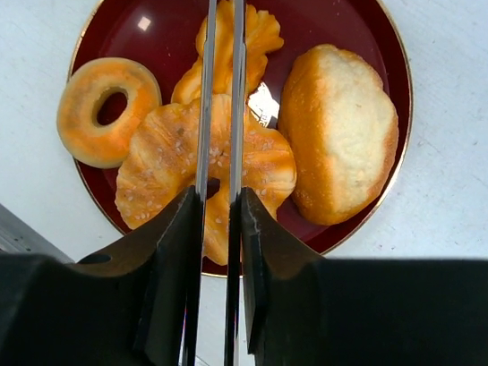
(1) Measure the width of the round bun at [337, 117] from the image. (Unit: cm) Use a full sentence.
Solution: To grasp the round bun at [337, 117], the gripper must open about 8.2 centimeters.
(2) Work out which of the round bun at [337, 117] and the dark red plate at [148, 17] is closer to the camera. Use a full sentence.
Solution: Depth-wise, of the round bun at [337, 117] and the dark red plate at [148, 17], the nearer is the round bun.
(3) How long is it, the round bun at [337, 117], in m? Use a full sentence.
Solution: The longest side of the round bun at [337, 117] is approximately 0.142 meters.
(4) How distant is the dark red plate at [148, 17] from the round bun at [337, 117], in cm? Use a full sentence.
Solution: distance from the round bun at [337, 117] to the dark red plate at [148, 17] is roughly 20.3 centimeters
